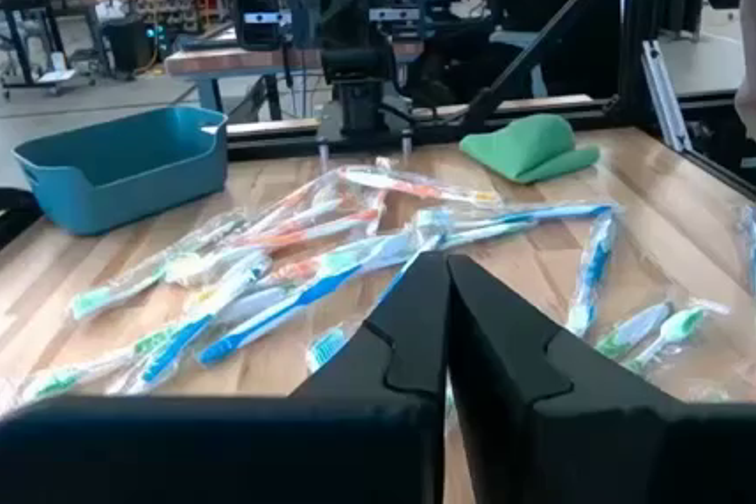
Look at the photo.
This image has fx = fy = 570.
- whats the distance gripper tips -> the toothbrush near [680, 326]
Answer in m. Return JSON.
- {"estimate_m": 0.310}
